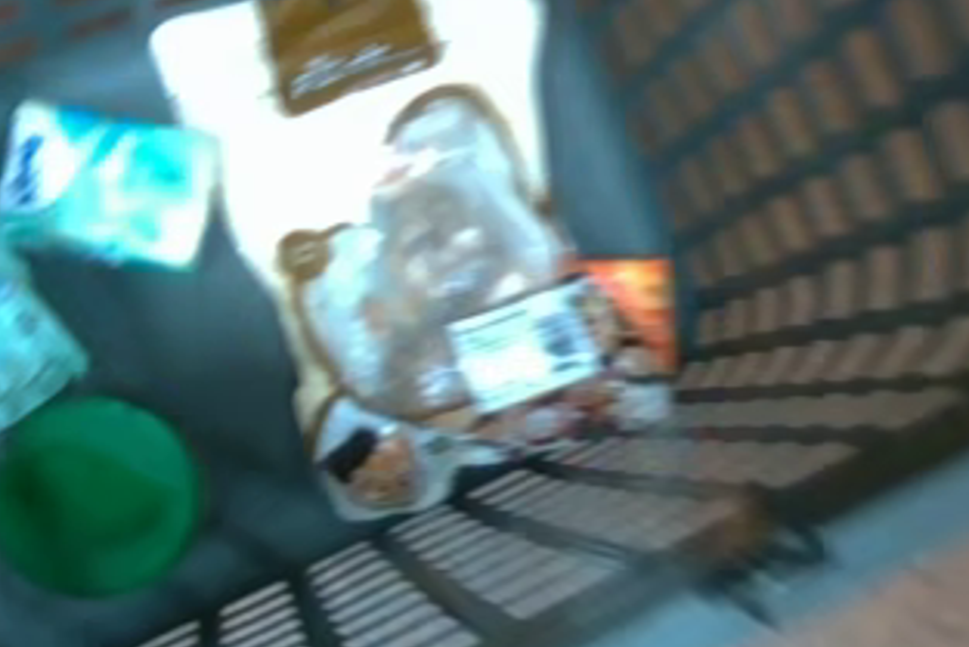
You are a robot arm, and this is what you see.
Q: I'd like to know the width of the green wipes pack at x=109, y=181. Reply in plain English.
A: My estimate is 2 inches.
